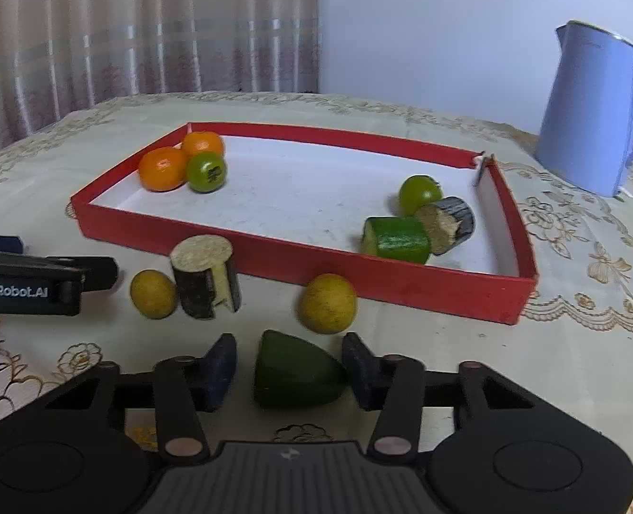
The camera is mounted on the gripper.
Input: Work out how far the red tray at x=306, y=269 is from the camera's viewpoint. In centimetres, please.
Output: around 19.1 centimetres
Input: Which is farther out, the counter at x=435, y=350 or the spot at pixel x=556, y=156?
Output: the spot at pixel x=556, y=156
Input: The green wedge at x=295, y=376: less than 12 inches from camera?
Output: yes
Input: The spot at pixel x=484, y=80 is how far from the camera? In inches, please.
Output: around 36.4 inches
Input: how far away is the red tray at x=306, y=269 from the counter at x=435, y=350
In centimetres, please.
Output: around 8.0 centimetres
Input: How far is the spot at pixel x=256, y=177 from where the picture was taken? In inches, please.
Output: around 12.3 inches
